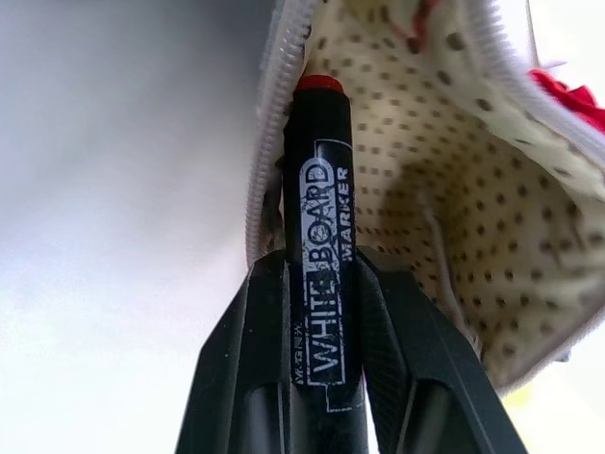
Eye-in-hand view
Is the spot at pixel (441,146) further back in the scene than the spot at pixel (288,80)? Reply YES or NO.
YES

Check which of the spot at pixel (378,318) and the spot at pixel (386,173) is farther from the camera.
The spot at pixel (386,173)

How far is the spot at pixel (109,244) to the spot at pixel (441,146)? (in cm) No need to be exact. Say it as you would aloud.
Fourteen centimetres

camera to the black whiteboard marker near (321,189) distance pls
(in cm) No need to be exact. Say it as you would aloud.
Nine centimetres

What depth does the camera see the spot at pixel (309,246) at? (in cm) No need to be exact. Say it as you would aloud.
Nine centimetres

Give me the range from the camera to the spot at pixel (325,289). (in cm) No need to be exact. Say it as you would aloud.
Nine centimetres

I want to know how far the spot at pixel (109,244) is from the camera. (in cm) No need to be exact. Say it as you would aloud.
Sixteen centimetres

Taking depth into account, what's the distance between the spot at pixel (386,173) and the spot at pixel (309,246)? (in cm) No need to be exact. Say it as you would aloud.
Nine centimetres

